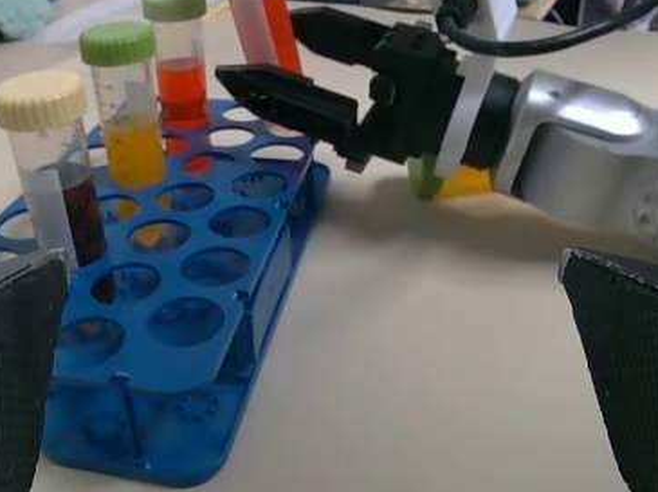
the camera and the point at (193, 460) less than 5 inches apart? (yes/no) No
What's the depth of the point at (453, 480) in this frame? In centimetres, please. Approximately 25.2 centimetres
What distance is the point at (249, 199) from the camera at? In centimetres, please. Approximately 32.7 centimetres
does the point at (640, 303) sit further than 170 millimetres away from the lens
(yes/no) No
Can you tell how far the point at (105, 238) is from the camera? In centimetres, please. Approximately 29.3 centimetres
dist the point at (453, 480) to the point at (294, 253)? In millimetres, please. Approximately 146 millimetres
